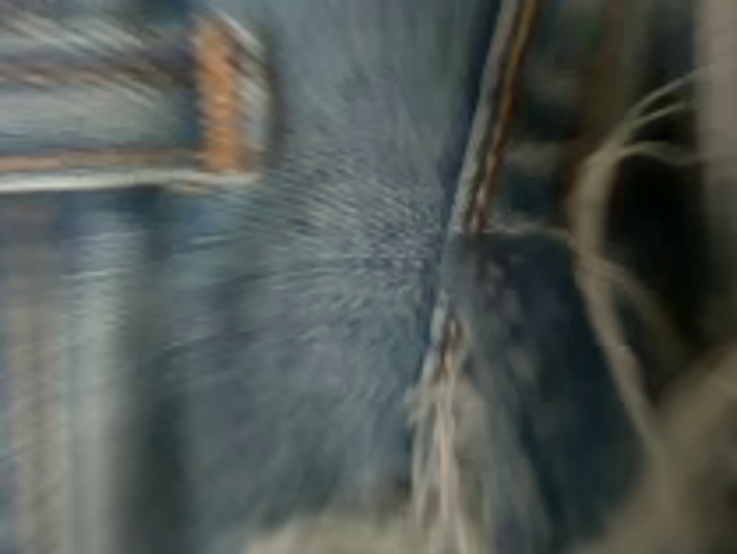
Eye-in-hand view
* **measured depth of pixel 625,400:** 0.142 metres.
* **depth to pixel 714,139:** 0.136 metres.
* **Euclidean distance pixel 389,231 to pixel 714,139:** 0.041 metres.
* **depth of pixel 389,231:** 0.137 metres.
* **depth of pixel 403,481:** 0.144 metres.
